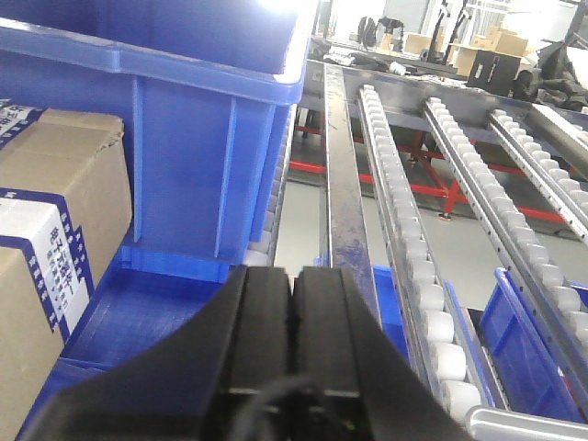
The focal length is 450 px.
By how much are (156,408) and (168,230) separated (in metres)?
0.323

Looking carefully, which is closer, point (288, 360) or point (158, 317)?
point (288, 360)

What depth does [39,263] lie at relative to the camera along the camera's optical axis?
249 millimetres

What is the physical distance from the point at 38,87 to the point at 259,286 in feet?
0.900

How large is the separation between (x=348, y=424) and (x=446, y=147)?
2.666 ft

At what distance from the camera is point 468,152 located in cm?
77.1

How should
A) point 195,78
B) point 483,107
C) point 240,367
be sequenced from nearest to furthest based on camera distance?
point 240,367 < point 195,78 < point 483,107

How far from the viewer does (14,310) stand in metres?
0.231

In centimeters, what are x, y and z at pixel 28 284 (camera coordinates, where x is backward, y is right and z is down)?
(-24.2, -13.5, 4.5)

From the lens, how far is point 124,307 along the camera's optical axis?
0.905 metres

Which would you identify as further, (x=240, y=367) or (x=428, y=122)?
(x=428, y=122)

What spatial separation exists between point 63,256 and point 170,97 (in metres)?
0.122

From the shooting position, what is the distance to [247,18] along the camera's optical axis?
0.686 m

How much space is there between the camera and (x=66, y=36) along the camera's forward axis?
282 mm

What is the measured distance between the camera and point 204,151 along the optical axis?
33.1cm

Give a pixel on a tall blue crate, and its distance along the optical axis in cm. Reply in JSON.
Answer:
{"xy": [184, 138], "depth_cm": 32.6}

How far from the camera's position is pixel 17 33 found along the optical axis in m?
0.276

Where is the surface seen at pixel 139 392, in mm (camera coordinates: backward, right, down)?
(-64, -20, 27)
